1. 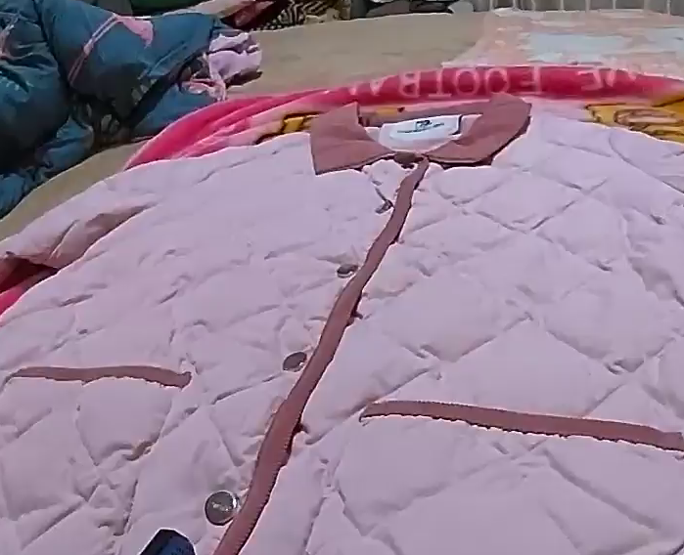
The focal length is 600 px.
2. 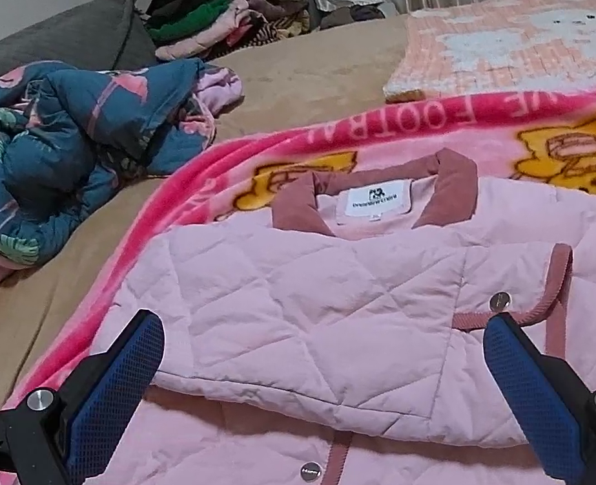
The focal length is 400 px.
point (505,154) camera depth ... 44.2 centimeters
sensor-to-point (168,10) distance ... 178.4 centimeters
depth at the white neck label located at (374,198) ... 44.0 centimeters
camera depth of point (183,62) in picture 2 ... 93.8 centimeters
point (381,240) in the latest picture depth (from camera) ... 32.1 centimeters
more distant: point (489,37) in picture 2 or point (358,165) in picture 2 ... Point (489,37) in picture 2
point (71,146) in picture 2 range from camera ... 74.5 centimeters
